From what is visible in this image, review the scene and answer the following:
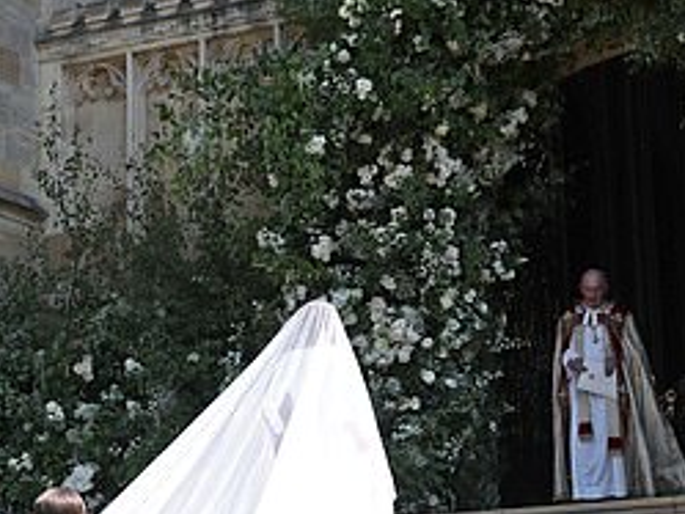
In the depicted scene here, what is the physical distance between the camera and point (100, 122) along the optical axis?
16310 millimetres

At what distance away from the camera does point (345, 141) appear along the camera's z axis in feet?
45.5

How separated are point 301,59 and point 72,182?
8.62ft

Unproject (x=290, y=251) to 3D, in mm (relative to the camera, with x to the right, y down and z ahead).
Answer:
(-335, -35, 13685)

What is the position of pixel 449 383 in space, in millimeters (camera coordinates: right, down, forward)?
(664, 784, 13246)

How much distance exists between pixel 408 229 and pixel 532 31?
1591 millimetres

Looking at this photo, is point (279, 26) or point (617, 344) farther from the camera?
point (279, 26)

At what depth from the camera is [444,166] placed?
13.8 meters

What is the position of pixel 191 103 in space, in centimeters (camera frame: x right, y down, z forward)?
(-109, -111, 1542)

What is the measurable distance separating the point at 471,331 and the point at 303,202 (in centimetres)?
135

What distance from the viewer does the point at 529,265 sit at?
1536 cm

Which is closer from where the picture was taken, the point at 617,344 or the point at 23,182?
the point at 617,344

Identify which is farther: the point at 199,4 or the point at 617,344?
the point at 199,4

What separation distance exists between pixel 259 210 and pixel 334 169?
97 cm

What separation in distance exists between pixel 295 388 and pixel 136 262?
518cm

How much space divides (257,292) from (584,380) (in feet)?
8.34

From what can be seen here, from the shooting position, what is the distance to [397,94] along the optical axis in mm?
13736

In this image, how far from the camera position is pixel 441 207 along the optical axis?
13.7m

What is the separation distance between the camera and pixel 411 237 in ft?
44.5

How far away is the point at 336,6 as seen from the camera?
563 inches

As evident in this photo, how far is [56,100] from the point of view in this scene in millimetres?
16350
